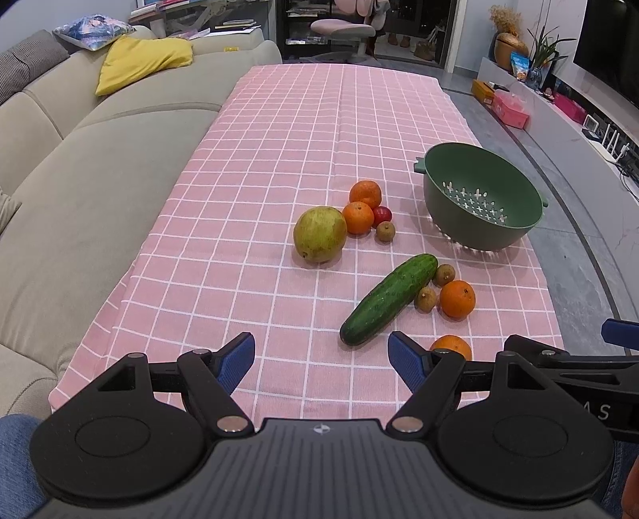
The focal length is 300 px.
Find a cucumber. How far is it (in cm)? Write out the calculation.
Location: (389, 300)
Edges: (376, 286), (400, 311)
Span in pixels = √((400 - 376)² + (311 - 286)²) = 35 px
Actual span ≈ 3.5 cm
Distance from the camera = focal length · actual span / span in pixels = 300 · 3.5 / 35 = 30.0 cm
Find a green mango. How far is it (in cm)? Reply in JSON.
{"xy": [320, 234], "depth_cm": 31.4}
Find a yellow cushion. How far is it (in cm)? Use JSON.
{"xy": [140, 64], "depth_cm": 86.8}
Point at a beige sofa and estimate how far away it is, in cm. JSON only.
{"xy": [100, 180], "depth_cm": 48.8}
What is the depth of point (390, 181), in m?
0.458
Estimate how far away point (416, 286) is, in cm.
29.4
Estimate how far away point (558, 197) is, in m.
1.176
